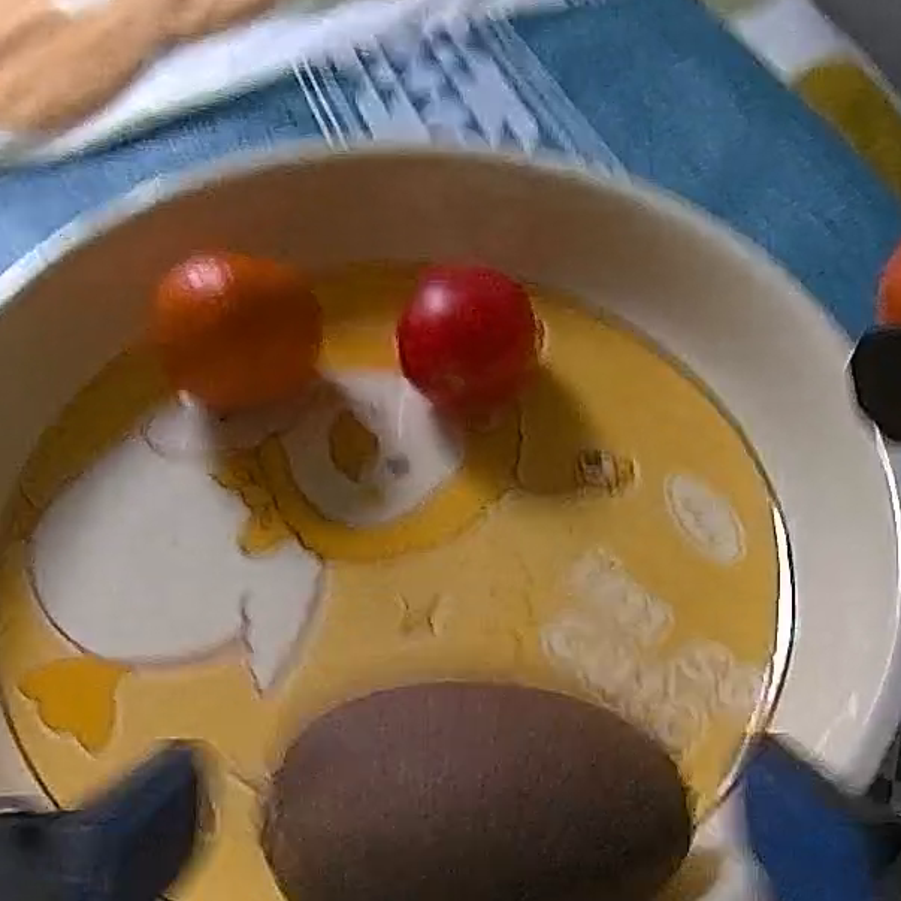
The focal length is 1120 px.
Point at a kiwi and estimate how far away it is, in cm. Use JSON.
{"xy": [460, 828], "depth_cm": 15.5}
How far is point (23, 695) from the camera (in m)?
0.203
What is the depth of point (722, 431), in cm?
24.3
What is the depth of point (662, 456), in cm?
24.1
